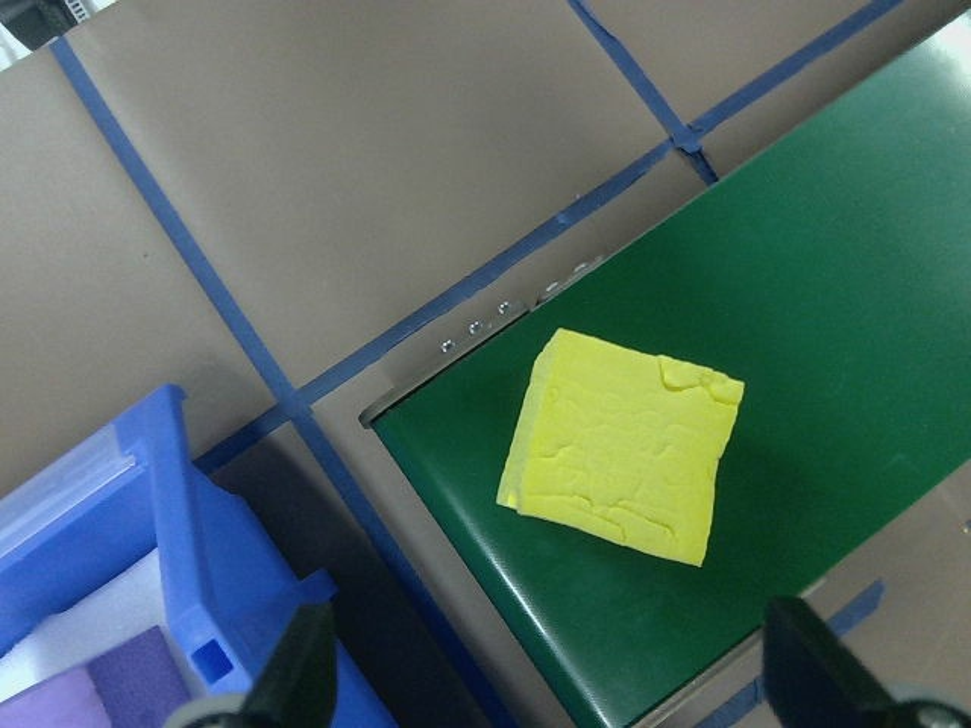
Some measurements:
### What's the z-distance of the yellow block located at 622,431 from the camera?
About 23.4 centimeters

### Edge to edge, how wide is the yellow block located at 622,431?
About 6.7 centimeters

